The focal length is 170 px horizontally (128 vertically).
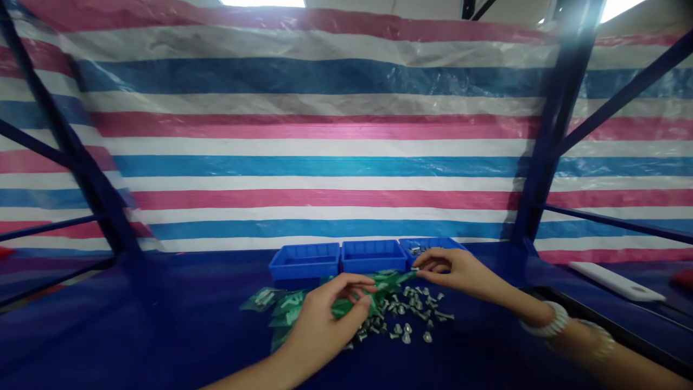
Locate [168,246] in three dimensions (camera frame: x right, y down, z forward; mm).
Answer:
(-548, 211, 574)

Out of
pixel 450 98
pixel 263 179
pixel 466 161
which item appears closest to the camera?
pixel 450 98

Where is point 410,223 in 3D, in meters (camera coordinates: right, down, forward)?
(0.206, 0.121, 0.547)

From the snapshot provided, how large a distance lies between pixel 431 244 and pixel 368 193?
259mm

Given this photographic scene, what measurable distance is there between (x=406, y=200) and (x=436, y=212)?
0.360 feet

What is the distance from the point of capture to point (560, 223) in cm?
51.6

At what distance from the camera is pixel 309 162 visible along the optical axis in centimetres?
48.7

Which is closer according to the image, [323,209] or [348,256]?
[348,256]

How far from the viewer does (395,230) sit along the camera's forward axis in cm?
55.7

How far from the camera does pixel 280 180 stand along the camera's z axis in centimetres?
52.9

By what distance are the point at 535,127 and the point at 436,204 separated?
0.353 metres

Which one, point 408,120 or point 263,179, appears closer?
point 408,120

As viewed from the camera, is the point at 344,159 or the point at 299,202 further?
the point at 299,202

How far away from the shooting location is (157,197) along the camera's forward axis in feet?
1.767

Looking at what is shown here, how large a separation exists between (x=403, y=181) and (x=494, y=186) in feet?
0.866

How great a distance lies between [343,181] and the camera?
51.5 centimetres

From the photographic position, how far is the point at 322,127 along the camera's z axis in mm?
451

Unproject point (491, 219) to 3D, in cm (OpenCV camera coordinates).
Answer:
(44.9, 9.8, 51.1)

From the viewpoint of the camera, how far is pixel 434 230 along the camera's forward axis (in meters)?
0.550

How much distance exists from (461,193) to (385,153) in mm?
277

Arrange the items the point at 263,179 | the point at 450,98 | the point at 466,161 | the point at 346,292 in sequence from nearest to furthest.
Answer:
the point at 346,292
the point at 450,98
the point at 466,161
the point at 263,179

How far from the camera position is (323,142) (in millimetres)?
466

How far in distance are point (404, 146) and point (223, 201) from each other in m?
0.574
